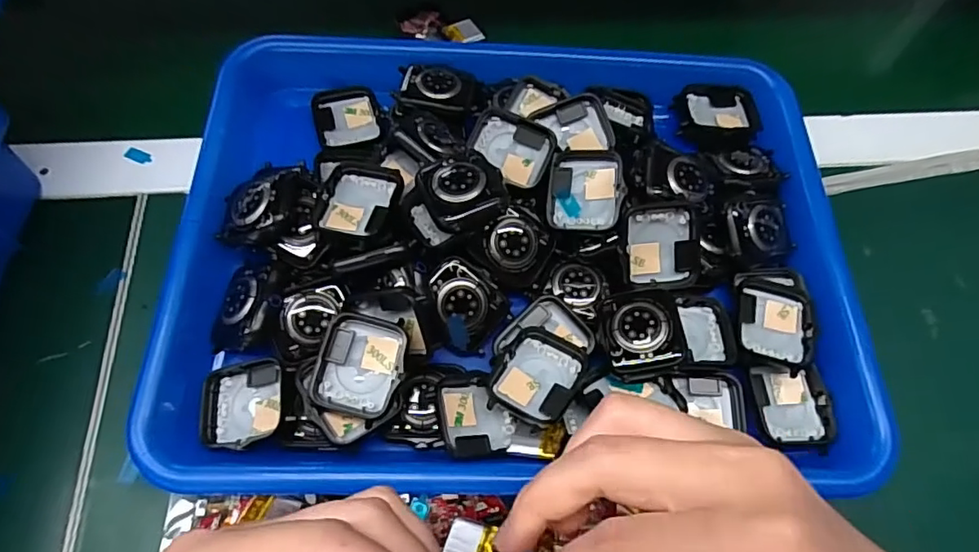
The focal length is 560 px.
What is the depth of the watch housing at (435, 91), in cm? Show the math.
Endpoints: (402, 79), (484, 94)
True size ≈ 4.7 cm
Size in the image = √((484 − 402)² + (94 − 79)²) = 83 px
Depth = focal length × true size / size in the image = 560 × 4.7 / 83 = 31.7 cm
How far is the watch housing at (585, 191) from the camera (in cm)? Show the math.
Endpoints: (585, 152), (585, 231)
True size ≈ 4.0 cm
Size in the image = 231 − 152 = 79 px
Depth = focal length × true size / size in the image = 560 × 4.0 / 79 = 28.4 cm
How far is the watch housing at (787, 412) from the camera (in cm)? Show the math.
Endpoints: (755, 404), (831, 405)
True size ≈ 3.6 cm
Size in the image = √((831 − 755)² + (405 − 404)²) = 76 px
Depth = focal length × true size / size in the image = 560 × 3.6 / 76 = 26.5 cm
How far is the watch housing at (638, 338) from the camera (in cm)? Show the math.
Endpoints: (600, 336), (684, 336)
True size ≈ 3.9 cm
Size in the image = 684 − 600 = 84 px
Depth = focal length × true size / size in the image = 560 × 3.9 / 84 = 26.0 cm
